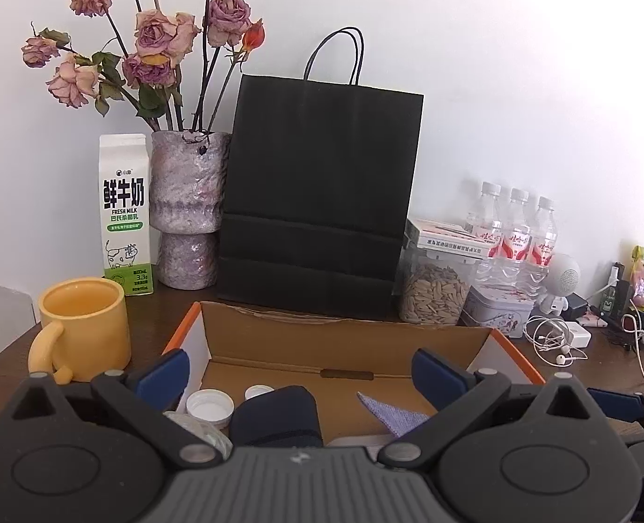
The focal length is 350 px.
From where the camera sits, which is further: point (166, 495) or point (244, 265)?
point (244, 265)

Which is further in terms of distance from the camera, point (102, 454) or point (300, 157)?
point (300, 157)

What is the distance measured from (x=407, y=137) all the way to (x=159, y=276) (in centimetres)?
42.6

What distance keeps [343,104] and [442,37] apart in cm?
25.4

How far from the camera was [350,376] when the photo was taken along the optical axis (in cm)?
36.3

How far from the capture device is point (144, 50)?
1.019 ft

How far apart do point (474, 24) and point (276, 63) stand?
1.187 ft

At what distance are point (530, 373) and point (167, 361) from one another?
316 millimetres

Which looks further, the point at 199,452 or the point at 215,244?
the point at 215,244

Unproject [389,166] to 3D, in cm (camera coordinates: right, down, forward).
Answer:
(9.0, -12.6, 44.7)

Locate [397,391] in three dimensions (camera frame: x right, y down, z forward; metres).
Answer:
(0.082, 0.139, 0.350)

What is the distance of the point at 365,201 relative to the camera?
46.4 centimetres

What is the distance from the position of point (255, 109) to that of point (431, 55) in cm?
31.6

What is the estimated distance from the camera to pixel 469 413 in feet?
0.238

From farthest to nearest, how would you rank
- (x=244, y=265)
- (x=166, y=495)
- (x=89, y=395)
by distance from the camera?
1. (x=244, y=265)
2. (x=89, y=395)
3. (x=166, y=495)

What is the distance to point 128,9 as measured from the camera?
45.5 cm

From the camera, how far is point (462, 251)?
0.419 metres

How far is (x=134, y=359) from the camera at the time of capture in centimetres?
33.0

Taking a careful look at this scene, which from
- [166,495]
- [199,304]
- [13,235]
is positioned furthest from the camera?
[13,235]

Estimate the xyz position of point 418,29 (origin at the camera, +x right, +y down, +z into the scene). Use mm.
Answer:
(170, -392, 481)

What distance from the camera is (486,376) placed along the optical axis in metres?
0.095

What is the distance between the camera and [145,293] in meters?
0.474

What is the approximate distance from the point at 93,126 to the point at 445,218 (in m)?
0.680
